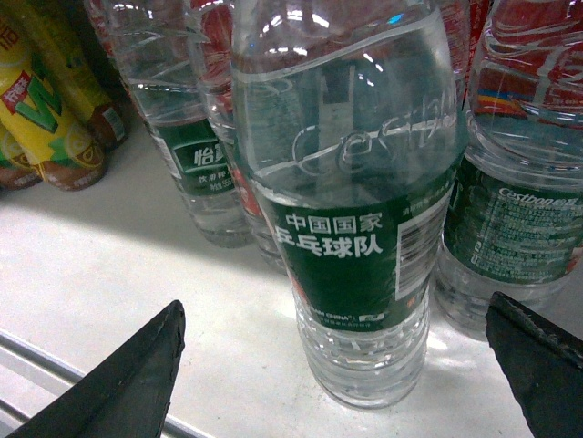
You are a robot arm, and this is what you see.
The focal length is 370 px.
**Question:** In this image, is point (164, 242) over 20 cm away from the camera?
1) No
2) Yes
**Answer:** 2

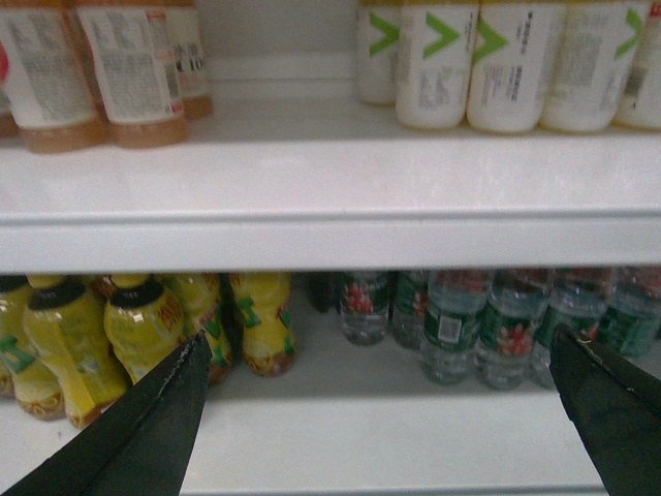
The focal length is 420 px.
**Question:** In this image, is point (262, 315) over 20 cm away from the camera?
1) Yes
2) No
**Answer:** 1

